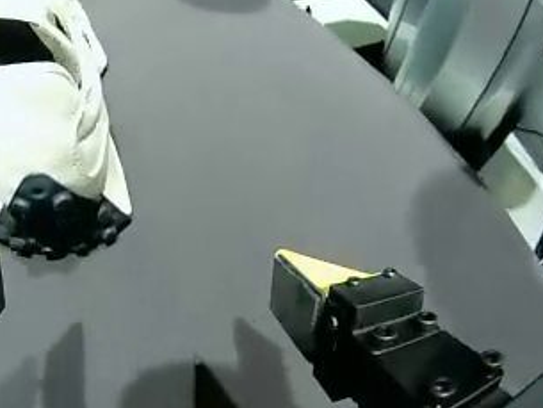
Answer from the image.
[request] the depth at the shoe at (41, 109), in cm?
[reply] Around 12.8 centimetres
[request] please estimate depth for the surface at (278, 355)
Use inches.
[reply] Around 8.2 inches
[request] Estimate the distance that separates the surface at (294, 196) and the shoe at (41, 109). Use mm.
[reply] Around 182 millimetres
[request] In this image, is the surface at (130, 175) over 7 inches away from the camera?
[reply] Yes
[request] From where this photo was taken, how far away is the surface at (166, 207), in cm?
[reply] Around 23.9 centimetres
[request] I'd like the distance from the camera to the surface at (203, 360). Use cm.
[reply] Around 19.4 centimetres
